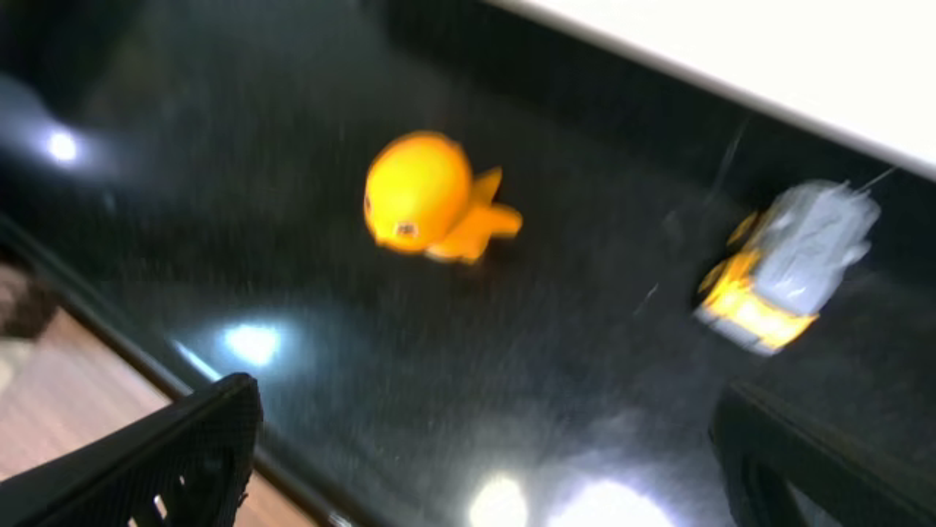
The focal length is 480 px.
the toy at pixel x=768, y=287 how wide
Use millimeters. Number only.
113
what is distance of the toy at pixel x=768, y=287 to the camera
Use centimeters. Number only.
28.3
